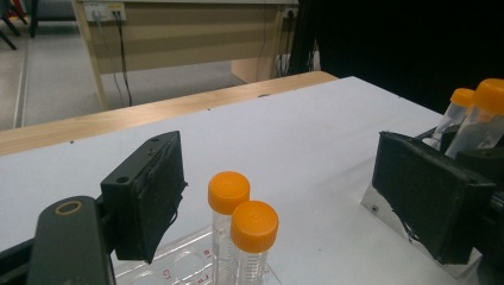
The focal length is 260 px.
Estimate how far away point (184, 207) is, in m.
0.266
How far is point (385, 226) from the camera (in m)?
0.268
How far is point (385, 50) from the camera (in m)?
1.148
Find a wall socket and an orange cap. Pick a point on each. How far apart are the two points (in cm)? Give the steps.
Wall socket: pixel (106, 14), depth ≈ 125.3 cm
Orange cap: pixel (254, 219), depth ≈ 11.2 cm
Gap in the image plane ≈ 97.1 cm
Depth gap = 125.3 − 11.2 = 114.1 cm
Straight-line distance = √(gap in the image plane² + depth gap²) = √(97.1² + 114.1²) = 149.8 cm
